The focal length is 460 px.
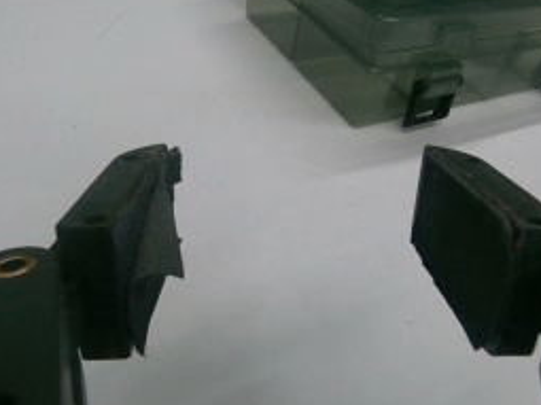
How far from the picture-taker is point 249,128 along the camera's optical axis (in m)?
0.215

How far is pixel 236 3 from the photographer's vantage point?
0.308 meters

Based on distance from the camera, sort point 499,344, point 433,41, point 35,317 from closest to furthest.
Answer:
point 35,317, point 499,344, point 433,41

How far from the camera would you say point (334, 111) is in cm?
23.6

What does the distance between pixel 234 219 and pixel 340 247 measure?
41mm

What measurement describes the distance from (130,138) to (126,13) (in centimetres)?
11.9

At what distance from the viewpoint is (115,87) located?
0.732 ft

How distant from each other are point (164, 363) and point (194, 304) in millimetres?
21

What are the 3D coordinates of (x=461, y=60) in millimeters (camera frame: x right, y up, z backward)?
(93, 69, -224)

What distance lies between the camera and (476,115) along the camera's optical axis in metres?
0.253

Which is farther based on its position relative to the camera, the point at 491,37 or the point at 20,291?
the point at 491,37

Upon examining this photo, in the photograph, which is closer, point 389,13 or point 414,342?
point 414,342

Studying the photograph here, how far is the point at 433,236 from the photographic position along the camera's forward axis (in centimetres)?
10.2

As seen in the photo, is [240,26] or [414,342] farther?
[240,26]

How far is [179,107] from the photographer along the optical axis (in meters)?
0.220

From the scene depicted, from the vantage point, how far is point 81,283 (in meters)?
0.075

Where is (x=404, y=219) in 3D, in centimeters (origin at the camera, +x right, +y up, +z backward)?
(5.5, -0.7, -18.9)

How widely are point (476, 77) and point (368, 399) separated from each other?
183 millimetres

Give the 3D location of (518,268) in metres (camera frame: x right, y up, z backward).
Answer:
(0.041, -0.011, -0.076)

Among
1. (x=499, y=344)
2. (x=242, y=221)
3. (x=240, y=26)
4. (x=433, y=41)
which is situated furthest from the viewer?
(x=240, y=26)

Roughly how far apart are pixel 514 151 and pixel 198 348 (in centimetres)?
18.9

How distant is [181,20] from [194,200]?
0.498 ft

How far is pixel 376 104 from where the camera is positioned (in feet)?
0.725
